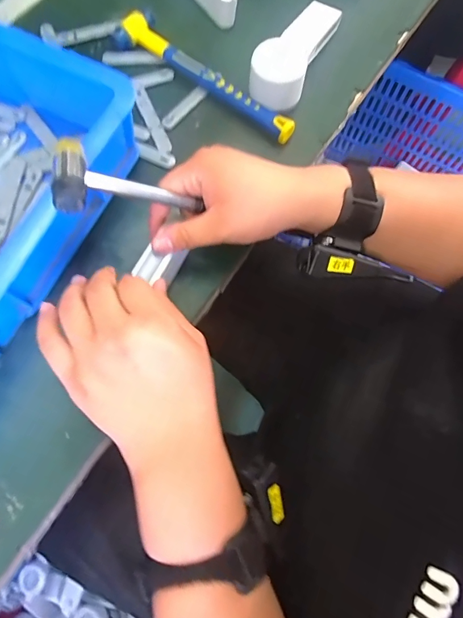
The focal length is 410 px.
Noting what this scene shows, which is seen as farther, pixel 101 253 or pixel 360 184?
pixel 101 253

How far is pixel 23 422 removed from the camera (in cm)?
35.5

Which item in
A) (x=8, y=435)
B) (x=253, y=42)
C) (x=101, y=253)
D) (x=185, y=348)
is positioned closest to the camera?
(x=185, y=348)

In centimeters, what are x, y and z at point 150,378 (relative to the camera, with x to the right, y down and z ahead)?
(-5.2, 4.3, 26.4)

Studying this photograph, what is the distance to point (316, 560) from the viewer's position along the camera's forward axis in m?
0.291

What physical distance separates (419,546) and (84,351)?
0.745ft

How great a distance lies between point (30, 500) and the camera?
0.340 m

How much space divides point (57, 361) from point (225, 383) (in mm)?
342

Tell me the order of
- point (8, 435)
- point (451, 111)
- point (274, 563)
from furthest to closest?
point (451, 111) → point (8, 435) → point (274, 563)

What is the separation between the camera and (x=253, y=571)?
0.910ft

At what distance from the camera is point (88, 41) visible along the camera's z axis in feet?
1.532

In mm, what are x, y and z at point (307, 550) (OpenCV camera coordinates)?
(53, 168, 301)

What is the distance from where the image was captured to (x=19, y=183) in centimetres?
40.5

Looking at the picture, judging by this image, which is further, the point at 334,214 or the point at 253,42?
the point at 253,42

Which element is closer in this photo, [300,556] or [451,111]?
[300,556]

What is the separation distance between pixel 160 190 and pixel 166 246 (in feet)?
0.154

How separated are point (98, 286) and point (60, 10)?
0.463 m

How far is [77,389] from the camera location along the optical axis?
10.86 inches

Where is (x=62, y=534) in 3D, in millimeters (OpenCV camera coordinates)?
(-183, 241, 455)

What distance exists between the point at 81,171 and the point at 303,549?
31.6 centimetres

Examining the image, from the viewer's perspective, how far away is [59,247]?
372 millimetres

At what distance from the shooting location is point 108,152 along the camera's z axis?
0.403m

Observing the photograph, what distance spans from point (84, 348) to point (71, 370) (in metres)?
0.018
